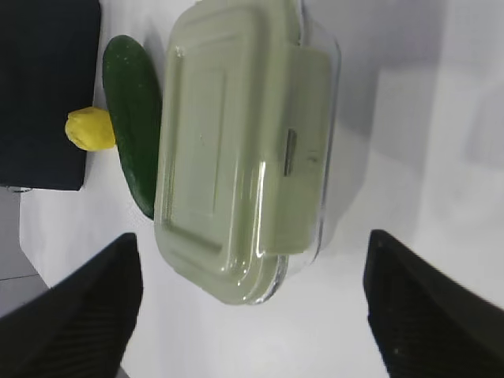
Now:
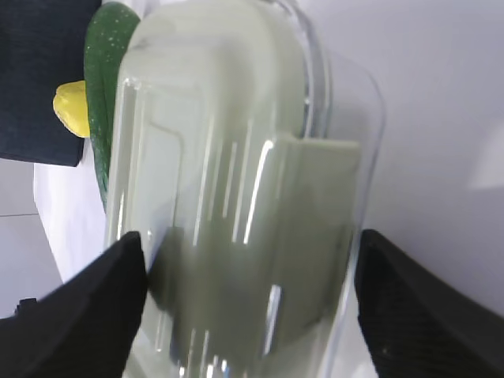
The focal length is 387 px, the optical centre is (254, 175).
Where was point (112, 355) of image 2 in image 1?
on the gripper
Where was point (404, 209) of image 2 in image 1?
[367, 97]
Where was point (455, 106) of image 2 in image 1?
[384, 30]
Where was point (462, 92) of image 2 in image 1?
[386, 21]
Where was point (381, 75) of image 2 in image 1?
[343, 27]
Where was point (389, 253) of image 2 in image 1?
on the gripper
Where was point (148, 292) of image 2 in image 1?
on the gripper
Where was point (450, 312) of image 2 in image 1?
on the gripper
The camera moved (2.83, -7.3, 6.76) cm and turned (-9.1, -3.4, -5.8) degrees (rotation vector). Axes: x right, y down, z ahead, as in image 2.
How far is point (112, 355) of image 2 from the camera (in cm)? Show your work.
Same point in image 1: it moves with the camera, so can't triangulate
Estimated depth ~ 9.4 cm
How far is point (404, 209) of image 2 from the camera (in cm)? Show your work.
Same point in image 1: (367, 97)
Lens distortion: small
Without the rotation = (367, 97) rotated by (9.1, 3.4, 5.8) degrees = (409, 42)
Parallax in y = 42 - 209 = -167 px
Pixels from centre = 42 - 175 = -133 px
Depth = (focal length * move down - pixels from centre * move ahead) / parallax = (387 * (-7.3) - (-133) * 6.76) / (-167) = (-2825.1 - (-899.08)) / (-167) = -1926.02 / (-167) = 11.5 cm
